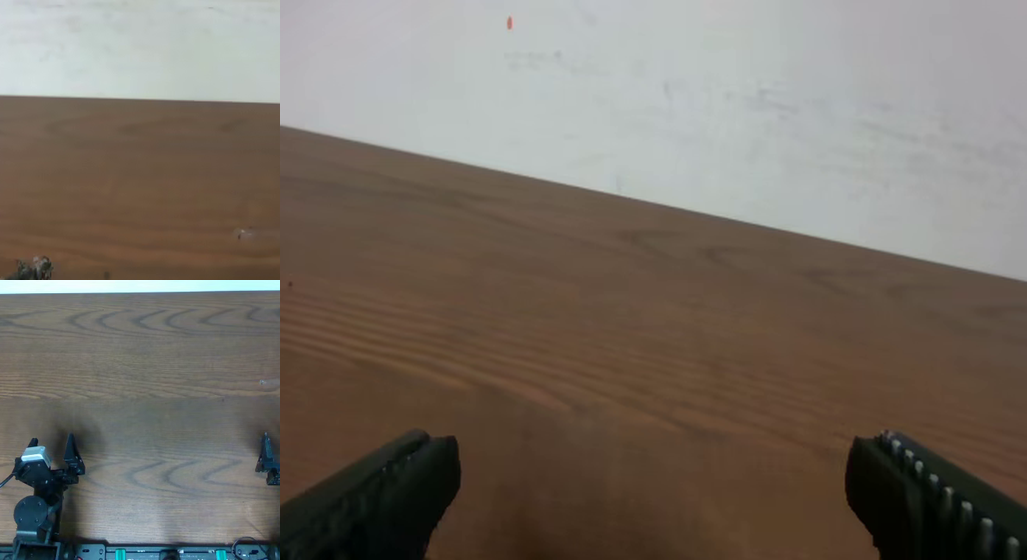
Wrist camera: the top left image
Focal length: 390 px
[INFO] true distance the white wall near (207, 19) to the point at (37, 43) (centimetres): 25.6
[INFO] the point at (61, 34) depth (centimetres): 61.4
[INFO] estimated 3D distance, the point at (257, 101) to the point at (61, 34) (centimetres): 31.0
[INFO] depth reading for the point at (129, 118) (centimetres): 57.2
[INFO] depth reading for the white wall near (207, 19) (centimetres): 55.5
